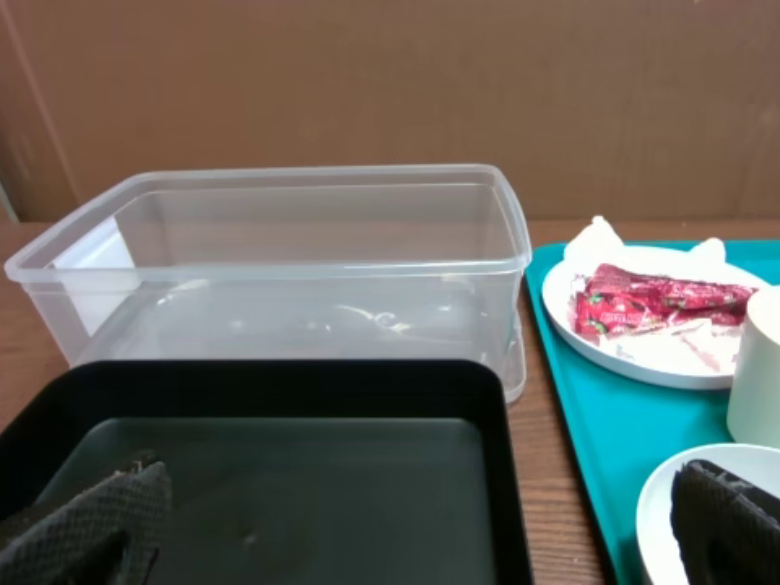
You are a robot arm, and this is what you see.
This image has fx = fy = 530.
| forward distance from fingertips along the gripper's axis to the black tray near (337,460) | 164 mm |
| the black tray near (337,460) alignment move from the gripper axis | 51 mm left, then 151 mm down |
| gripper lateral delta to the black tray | 51 mm left |
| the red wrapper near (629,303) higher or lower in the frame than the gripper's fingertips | higher |
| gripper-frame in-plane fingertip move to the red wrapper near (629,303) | 152 mm right, then 105 mm down |
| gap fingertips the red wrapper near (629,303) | 333 mm |
